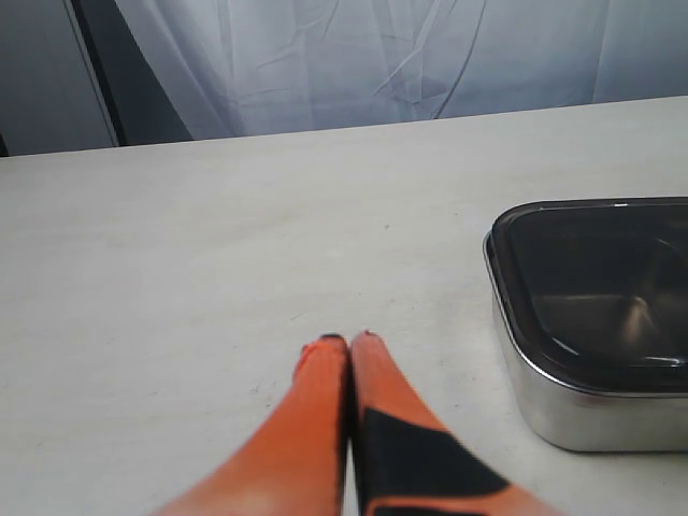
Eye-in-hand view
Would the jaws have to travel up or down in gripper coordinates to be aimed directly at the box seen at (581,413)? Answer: down
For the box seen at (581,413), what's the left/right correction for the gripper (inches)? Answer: right 4.8 inches
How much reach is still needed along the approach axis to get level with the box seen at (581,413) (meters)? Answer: 0.125 meters
